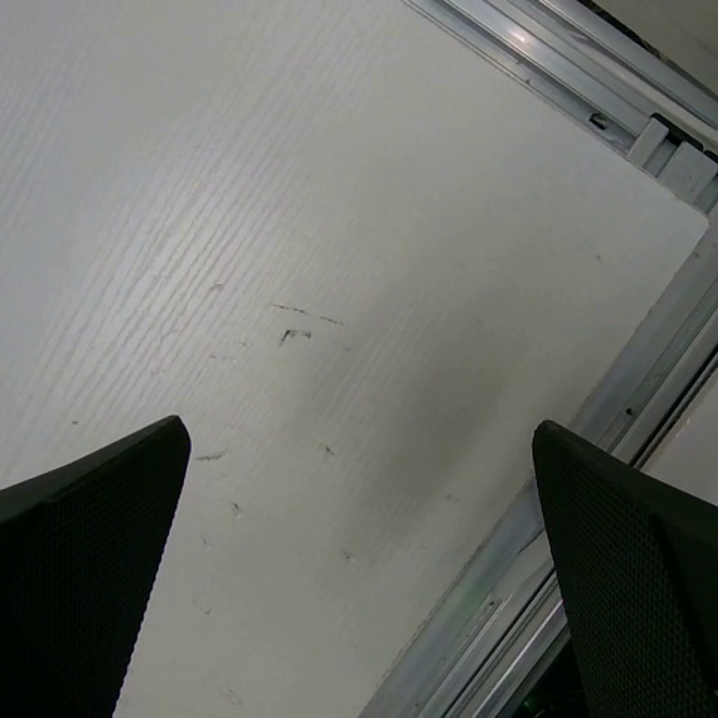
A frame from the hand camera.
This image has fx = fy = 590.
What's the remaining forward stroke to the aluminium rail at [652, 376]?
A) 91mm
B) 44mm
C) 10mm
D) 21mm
A)
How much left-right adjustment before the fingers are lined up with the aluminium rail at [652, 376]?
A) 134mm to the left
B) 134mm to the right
B)
